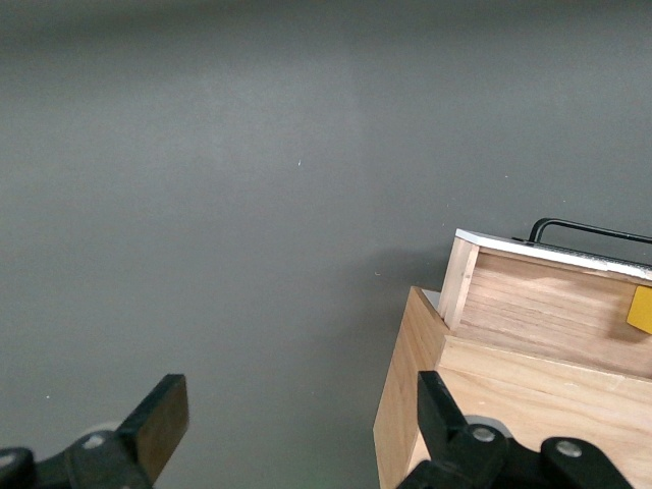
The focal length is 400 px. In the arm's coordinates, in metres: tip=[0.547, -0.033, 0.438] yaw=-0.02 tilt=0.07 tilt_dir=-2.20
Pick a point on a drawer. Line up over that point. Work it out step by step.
Drawer: pixel (540, 306)
Going straight down, the gripper lands at: (334, 246)
Error right in the image ≈ 0.255 m
Error up in the image ≈ -0.059 m
Image right, in the arm's axes = (cos(yaw), sin(yaw)) = (cos(-0.02), sin(-0.02)) = (1.000, -0.020)
Image up, in the arm's axes = (-sin(yaw), cos(yaw)) = (0.020, 1.000)
Move = error right · image right + error up · image up = 0.255 · (1.000, -0.020) + (-0.059) · (0.020, 1.000) = (0.254, -0.064) m
Target = tip + move = (0.547, -0.033) + (0.254, -0.064) = (0.801, -0.097) m
Distance to move = √(0.254² + (-0.064)²) = 0.262 m
Already lined up (within 0.02 m)? 0.262 ≥ 0.02, so no
